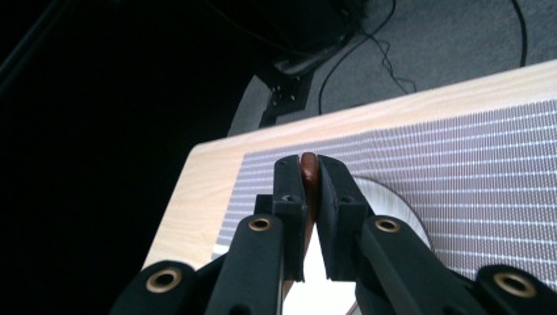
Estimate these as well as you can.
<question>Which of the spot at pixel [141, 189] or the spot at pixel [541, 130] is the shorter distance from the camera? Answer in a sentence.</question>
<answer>I'd say the spot at pixel [541, 130].</answer>
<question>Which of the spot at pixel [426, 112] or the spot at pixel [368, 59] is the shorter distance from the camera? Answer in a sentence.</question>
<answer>I'd say the spot at pixel [426, 112].</answer>
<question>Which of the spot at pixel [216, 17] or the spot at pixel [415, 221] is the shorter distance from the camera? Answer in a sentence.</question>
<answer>I'd say the spot at pixel [415, 221].</answer>
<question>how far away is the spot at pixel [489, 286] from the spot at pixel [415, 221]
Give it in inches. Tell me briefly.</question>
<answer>Roughly 7.4 inches.</answer>
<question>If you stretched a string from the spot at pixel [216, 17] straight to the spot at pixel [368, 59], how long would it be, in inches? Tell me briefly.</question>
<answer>28.1 inches</answer>
